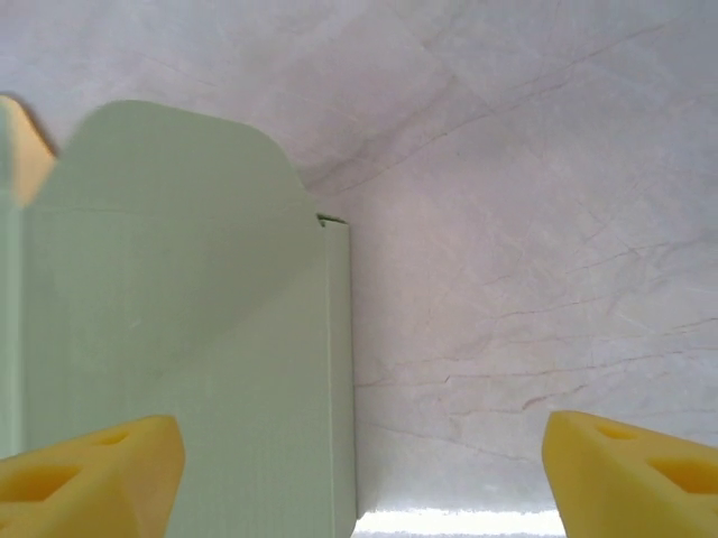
Operator: The green box seen at (180, 336) is how far from the spot at (518, 248)? A rough figure will do.
Robot: 142 millimeters
Operator: Give me the depth of the green box seen at (180, 336). A rough figure will do.
Robot: 144 millimeters
Operator: Please tell me the depth of the spot at (674, 385) as seen from the camera. A rough figure will do.
Robot: 172 millimeters
Operator: camera distance: the spot at (710, 203) less than the spot at (641, 487)?
Robot: no
Operator: How far does the camera sit from the spot at (518, 248)? A rough figure will do.
Robot: 193 millimeters
Operator: I want to know how far the spot at (117, 306) is from the camera. A rough figure will do.
Robot: 131 millimeters
